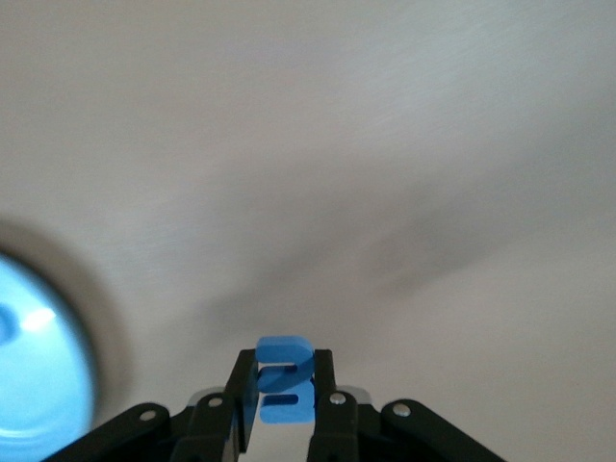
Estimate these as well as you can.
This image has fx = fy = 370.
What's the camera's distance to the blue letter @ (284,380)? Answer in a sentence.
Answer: It's roughly 13.9 centimetres from the lens.
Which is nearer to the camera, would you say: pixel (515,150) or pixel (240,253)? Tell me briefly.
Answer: Looks like pixel (515,150).
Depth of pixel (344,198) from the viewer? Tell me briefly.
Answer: Maybe 21.9 centimetres.
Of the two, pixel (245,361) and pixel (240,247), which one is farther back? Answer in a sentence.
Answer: Pixel (240,247) is further.
